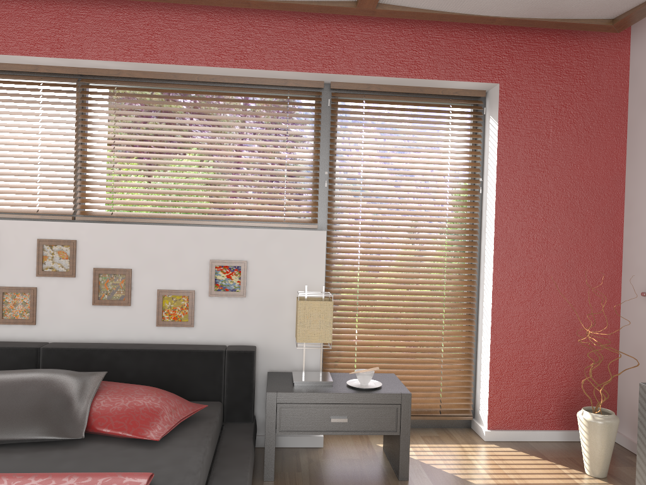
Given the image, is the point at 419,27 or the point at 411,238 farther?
the point at 411,238

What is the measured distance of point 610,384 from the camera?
3364mm

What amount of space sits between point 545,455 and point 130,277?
8.11ft

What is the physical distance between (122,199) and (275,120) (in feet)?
3.38

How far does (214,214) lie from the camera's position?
3390 mm

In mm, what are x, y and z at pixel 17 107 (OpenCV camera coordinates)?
(-1760, -777, 3228)

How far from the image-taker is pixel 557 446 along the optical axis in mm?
3244

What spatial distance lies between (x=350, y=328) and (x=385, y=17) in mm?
1853

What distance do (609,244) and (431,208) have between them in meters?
1.08

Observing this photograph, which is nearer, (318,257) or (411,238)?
(318,257)

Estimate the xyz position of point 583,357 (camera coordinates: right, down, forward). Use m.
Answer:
(1.56, 0.68, 3.35)

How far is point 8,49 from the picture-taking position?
3.05 metres

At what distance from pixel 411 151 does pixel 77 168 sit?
2.00 meters

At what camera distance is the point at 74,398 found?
2.33 metres

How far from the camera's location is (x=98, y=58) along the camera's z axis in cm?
309

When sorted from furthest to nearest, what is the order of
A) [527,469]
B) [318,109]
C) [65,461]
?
[318,109] → [527,469] → [65,461]

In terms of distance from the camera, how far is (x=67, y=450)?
2156mm

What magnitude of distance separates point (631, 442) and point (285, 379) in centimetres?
202

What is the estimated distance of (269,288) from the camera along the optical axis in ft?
10.1

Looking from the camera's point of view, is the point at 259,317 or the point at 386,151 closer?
the point at 259,317

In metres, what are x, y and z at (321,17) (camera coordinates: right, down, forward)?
(-0.01, -1.28, 3.19)

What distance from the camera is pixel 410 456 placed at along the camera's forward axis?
302cm

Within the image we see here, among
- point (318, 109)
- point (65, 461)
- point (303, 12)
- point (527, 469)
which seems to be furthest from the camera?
point (318, 109)
